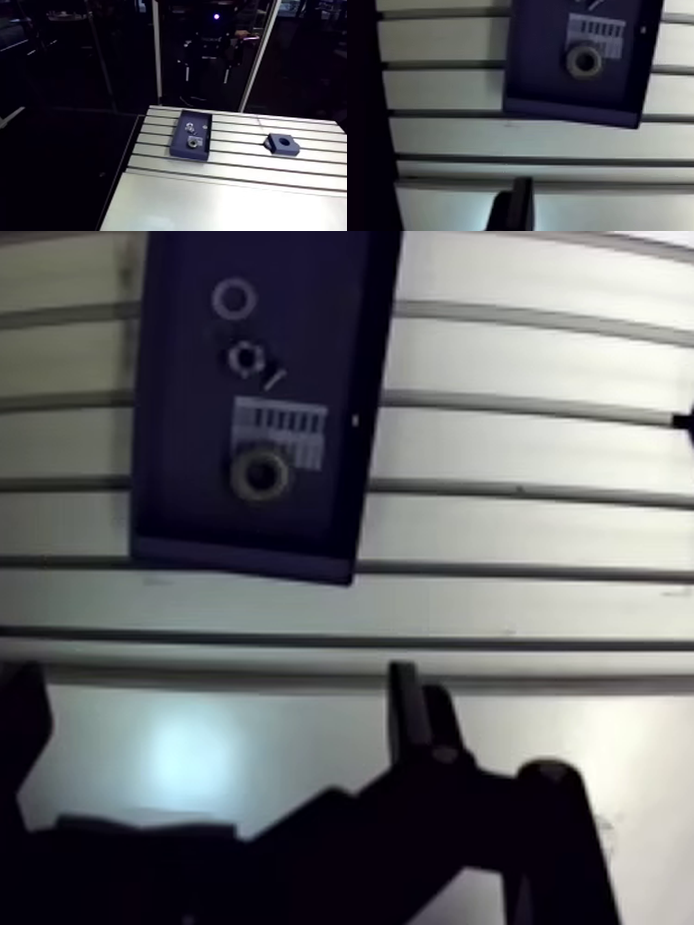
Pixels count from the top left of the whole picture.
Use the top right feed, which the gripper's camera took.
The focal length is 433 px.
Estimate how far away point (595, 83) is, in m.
0.396
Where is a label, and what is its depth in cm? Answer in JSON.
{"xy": [599, 31], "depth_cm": 37.5}
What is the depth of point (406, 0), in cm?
36.7
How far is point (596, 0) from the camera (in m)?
0.358
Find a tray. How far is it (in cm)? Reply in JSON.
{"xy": [539, 46], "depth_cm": 38.2}
